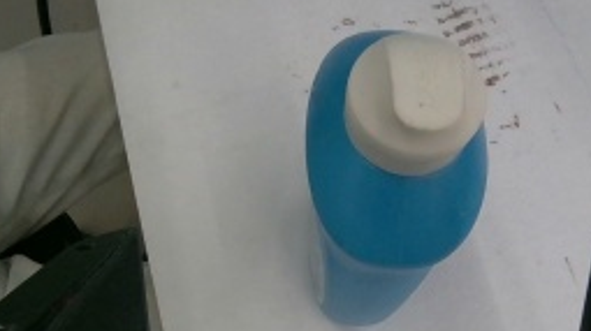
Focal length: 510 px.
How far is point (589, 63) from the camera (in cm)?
34.0
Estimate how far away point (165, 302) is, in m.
0.292
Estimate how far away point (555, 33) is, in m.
0.346
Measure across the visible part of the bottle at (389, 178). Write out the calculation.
Real size ≈ 4.8 cm
Opposite edges: (309, 178), (485, 178)
Apparent size = 485 − 309 = 176 px
